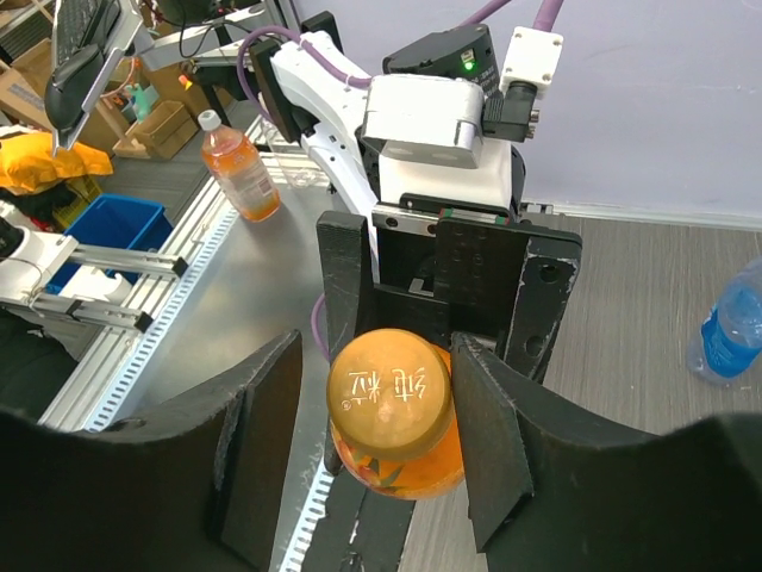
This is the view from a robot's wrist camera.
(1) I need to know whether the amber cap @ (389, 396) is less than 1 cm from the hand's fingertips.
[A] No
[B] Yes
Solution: [A] No
